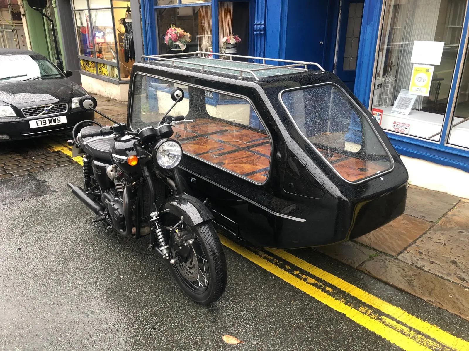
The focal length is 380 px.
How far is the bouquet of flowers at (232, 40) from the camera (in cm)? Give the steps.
Opposite edges: (222, 40), (241, 39)
True size ≈ 38.9 cm
Size in pixels = sqrt((241 - 222)^2 + (40 - 39)^2) = 19 px
Distance from the camera = focal length * true size / size in pixels = 380 * 38.9 / 19 = 778.0 cm
